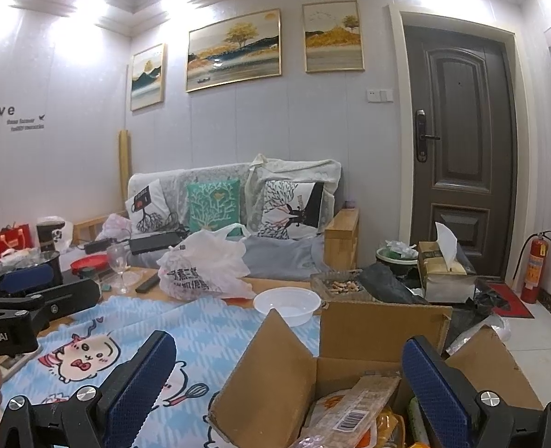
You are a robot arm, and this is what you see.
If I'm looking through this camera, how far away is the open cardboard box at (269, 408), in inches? 7.0
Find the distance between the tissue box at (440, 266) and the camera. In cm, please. 43.2
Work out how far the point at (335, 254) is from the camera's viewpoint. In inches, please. 46.1
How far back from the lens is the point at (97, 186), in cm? 206.2
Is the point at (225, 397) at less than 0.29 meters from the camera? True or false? True
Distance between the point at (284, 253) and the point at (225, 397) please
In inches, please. 50.2
